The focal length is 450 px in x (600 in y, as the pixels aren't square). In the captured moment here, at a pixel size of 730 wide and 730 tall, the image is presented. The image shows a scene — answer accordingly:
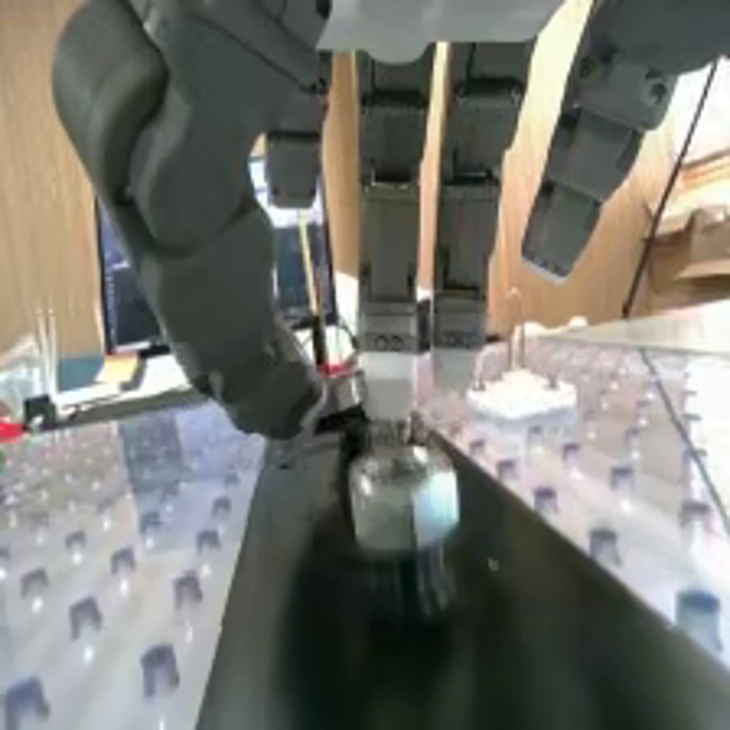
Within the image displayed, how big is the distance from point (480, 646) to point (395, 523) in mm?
19

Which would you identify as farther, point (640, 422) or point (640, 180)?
point (640, 180)

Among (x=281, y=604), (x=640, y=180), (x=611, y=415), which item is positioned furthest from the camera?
(x=640, y=180)

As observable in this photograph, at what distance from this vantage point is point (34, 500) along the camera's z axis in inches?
7.99

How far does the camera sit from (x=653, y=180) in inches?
117.40

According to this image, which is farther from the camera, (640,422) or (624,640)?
(640,422)

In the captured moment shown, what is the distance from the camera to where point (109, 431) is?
1.094 ft

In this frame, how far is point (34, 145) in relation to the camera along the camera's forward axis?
2.408 meters

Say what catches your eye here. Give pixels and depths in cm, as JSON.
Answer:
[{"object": "shiny metal bearing", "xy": [402, 493], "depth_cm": 7.3}]

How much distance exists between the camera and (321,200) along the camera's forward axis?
1032mm

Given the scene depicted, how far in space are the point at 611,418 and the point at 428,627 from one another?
137mm

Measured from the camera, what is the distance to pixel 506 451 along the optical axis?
16.3cm

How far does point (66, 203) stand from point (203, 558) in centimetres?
291.2

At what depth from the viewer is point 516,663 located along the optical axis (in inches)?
2.48

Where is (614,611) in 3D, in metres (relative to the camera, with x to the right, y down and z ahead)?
(0.038, 0.029, 0.069)

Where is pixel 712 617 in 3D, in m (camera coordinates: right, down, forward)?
(0.058, 0.032, 0.075)

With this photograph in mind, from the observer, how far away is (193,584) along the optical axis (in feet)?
0.371

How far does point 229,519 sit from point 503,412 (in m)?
0.120
